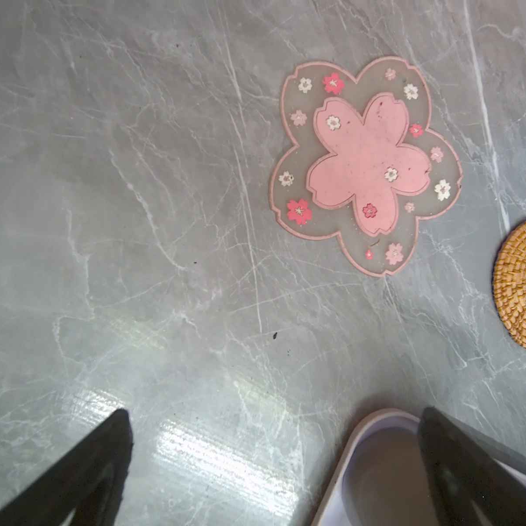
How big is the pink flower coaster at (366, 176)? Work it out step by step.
True span: about 15.0 cm
Opposite edges: (355, 266), (381, 58)
Span in the image = sqrt((381 - 355)^2 + (266 - 58)^2) = 210 px
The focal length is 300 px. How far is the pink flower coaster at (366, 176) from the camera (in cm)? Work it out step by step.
Depth = focal length * true span / span in the image = 300 * 15.0 / 210 = 21.4 cm
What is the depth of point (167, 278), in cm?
19.5
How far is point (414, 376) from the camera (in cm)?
22.8
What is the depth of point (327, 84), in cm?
21.6
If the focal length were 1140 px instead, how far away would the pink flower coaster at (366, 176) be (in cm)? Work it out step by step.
Depth = focal length * true span / span in the image = 1140 * 15.0 / 210 = 81.4 cm
